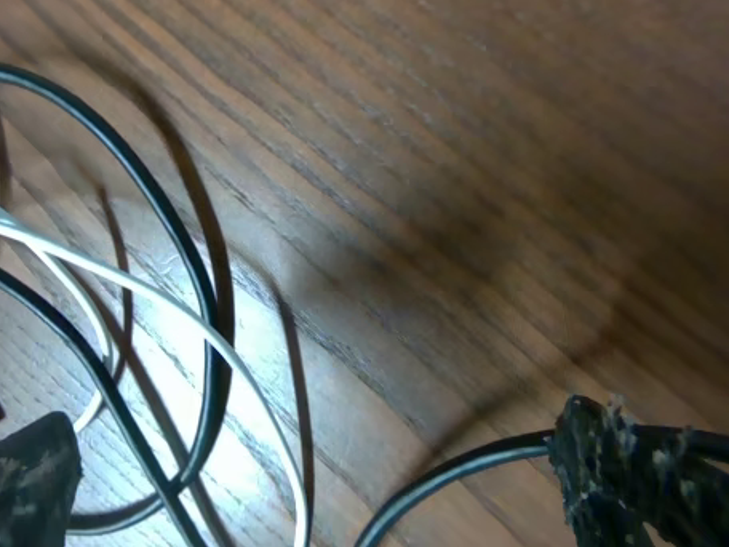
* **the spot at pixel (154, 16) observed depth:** 128 millimeters.
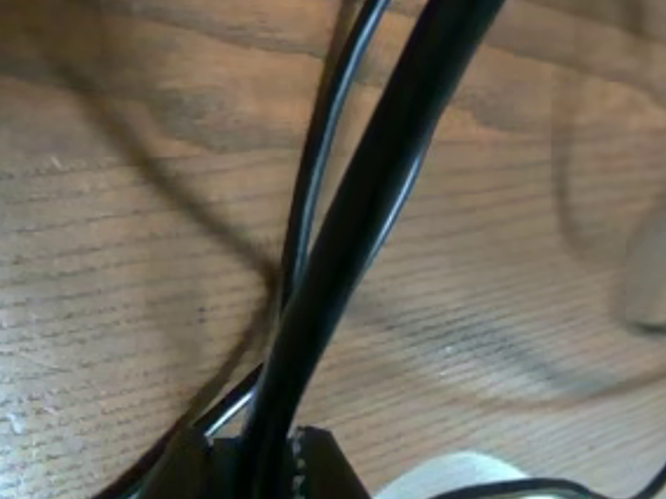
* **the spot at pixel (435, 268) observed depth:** 214 millimeters.
